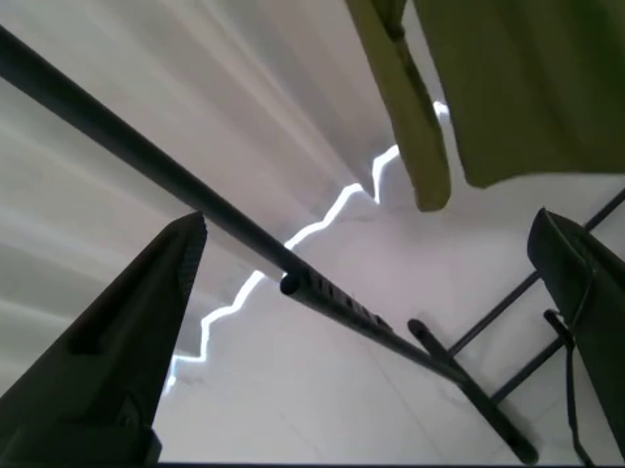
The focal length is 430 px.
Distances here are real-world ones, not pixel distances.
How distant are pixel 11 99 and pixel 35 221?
0.274m

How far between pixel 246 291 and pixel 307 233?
11.17 inches

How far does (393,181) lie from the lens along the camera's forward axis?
1.330 metres

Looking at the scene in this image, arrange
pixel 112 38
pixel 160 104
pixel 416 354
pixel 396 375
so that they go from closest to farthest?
pixel 416 354 → pixel 112 38 → pixel 160 104 → pixel 396 375

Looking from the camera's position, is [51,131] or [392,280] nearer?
[51,131]

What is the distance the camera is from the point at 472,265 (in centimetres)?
109.1

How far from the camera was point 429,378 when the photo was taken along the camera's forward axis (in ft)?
3.360

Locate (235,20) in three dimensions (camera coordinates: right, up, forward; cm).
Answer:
(-16.2, 45.3, 89.7)

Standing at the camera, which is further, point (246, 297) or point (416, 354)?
point (246, 297)

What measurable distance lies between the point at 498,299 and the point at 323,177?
0.613m

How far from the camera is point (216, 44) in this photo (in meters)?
0.913

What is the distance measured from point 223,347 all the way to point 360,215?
61.9cm

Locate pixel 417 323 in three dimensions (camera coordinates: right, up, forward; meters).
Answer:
(0.271, -0.230, 1.080)

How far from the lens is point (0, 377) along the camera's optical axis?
1114mm

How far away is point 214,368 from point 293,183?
25.55 inches

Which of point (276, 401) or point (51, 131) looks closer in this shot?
point (51, 131)

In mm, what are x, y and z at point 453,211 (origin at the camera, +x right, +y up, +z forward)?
(401, 65, 1182)

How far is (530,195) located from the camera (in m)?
1.090

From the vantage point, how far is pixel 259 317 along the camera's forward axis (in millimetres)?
1367

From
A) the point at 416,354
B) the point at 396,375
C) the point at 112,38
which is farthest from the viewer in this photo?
the point at 396,375

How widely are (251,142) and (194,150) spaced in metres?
0.148

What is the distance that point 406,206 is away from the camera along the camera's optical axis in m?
1.269

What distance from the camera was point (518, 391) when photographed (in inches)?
35.90
